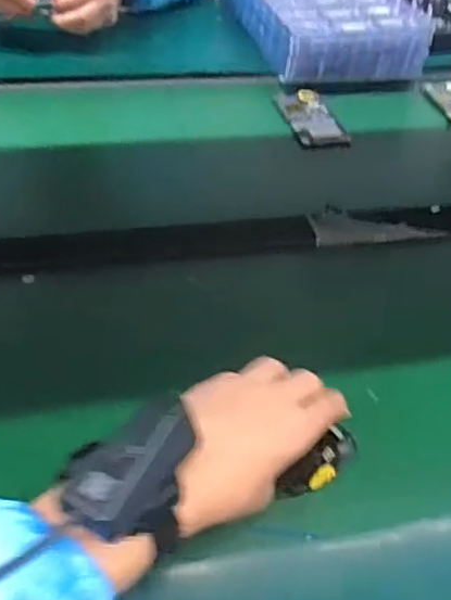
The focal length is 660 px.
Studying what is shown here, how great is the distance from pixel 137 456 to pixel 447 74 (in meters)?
1.015

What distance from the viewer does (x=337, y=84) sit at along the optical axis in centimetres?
93.8

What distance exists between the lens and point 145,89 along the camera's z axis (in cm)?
87.0

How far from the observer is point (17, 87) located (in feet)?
2.666

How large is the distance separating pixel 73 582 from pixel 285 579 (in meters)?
0.176

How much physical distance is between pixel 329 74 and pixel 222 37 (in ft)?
1.086

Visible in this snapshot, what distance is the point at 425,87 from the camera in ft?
3.106

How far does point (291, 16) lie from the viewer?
0.886 m

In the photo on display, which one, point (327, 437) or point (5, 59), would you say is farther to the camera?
point (5, 59)

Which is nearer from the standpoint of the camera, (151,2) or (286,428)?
(286,428)

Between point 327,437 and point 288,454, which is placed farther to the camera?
point 327,437

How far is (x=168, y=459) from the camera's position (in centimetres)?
31.2

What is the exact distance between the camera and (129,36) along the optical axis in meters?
1.089

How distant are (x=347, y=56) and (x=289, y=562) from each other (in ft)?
2.289

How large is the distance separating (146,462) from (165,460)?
1.5cm

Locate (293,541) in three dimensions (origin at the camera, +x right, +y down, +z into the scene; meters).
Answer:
(0.045, 0.161, 0.441)

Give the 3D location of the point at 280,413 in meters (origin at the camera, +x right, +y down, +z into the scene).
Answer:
(0.035, 0.071, 0.413)

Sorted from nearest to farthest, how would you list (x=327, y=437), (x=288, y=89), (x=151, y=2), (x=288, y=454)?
(x=288, y=454), (x=327, y=437), (x=288, y=89), (x=151, y=2)

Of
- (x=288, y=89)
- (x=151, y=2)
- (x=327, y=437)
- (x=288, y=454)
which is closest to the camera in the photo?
(x=288, y=454)

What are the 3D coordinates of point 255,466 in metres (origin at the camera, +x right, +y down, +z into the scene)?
(0.017, 0.094, 0.376)

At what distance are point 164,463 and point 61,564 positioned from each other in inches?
2.41

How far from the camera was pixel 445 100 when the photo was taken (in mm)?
900

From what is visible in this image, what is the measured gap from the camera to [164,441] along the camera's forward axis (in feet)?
1.004
